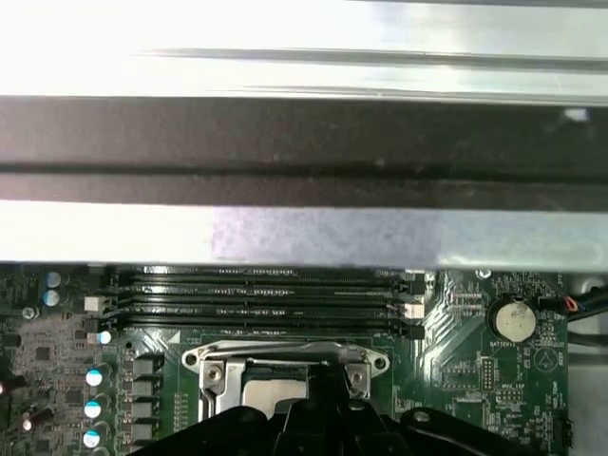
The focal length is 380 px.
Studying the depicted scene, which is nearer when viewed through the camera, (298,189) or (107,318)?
(298,189)

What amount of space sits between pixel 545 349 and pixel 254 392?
0.486 feet

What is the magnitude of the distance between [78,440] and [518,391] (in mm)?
221

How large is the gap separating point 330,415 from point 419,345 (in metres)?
0.090

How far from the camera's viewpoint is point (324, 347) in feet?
0.607

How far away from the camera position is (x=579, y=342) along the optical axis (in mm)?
204

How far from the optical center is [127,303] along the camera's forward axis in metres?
0.184

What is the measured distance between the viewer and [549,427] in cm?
18.8

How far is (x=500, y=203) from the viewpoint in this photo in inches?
1.60

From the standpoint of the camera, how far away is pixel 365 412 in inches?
4.28

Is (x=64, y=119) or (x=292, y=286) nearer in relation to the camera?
(x=64, y=119)

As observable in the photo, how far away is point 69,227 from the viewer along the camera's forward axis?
0.134 feet

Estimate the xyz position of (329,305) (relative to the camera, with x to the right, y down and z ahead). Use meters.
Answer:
(0.013, 0.036, 0.187)

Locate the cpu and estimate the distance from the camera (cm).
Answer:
(270, 389), 17.9 cm

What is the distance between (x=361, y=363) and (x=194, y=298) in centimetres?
8.8

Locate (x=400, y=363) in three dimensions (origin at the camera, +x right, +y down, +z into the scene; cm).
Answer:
(4.9, 6.6, 18.8)

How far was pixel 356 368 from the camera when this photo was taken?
0.183 m
